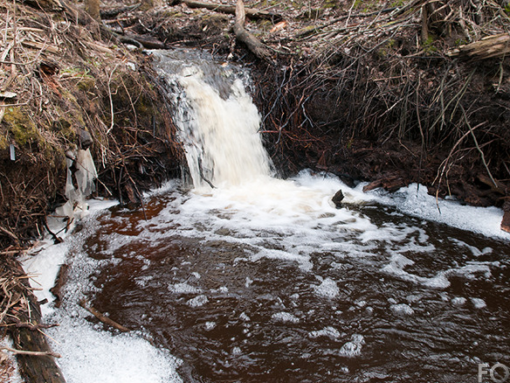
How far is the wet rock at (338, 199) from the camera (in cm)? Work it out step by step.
Endpoints: (341, 189), (335, 206)
Physical span ≈ 27.6 cm
Apparent span = sqrt((341 - 335)^2 + (206 - 189)^2) = 18 px
Focal length ≈ 340 px
Distance = focal length * physical span / apparent span = 340 * 27.6 / 18 = 521.3 cm
